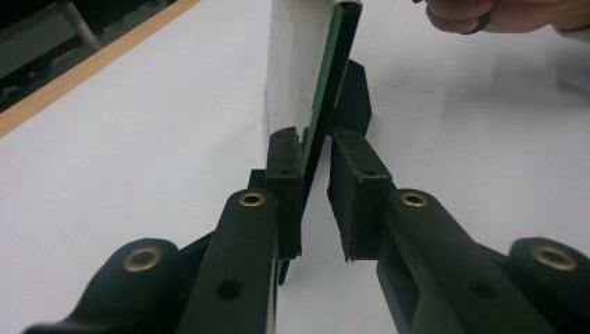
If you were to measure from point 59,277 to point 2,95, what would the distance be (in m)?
1.855

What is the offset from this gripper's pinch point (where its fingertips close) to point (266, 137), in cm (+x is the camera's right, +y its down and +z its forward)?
(-2.9, -2.1, 14.8)

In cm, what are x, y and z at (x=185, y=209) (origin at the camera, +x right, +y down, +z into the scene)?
(-8.1, 3.1, 22.4)

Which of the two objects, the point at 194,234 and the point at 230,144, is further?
the point at 230,144

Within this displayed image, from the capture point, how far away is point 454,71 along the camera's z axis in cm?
29.3

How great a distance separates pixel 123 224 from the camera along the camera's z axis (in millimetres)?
221

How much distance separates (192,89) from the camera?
1.059 feet

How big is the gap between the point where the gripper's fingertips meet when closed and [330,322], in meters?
0.106

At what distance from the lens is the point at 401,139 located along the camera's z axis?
9.58 inches

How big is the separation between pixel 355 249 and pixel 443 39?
12.96 inches

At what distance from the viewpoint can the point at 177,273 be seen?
0.061 meters

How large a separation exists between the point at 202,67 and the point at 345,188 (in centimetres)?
31.2

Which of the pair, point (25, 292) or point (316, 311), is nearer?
point (316, 311)

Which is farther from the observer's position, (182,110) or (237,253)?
(182,110)

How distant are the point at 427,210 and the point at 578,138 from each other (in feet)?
0.781

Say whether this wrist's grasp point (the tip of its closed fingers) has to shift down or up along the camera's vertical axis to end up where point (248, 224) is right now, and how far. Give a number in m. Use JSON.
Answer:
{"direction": "down", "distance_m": 0.018}

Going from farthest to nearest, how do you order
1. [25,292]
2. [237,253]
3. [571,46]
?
[571,46], [25,292], [237,253]

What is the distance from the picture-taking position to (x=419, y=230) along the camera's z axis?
6.7cm

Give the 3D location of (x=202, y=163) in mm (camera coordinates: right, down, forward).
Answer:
(-77, -3, 252)

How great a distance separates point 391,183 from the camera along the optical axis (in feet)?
0.272

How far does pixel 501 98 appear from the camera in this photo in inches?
10.32

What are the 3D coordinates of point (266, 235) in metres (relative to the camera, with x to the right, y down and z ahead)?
(-0.006, 0.015, 0.065)

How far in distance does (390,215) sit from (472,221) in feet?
0.483

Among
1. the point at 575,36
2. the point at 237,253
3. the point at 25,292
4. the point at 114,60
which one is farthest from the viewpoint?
the point at 114,60

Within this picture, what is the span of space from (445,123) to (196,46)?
30.8 centimetres

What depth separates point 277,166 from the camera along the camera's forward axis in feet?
0.289

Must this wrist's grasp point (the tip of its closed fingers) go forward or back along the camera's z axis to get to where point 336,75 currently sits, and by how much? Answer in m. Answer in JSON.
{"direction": "back", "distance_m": 0.024}
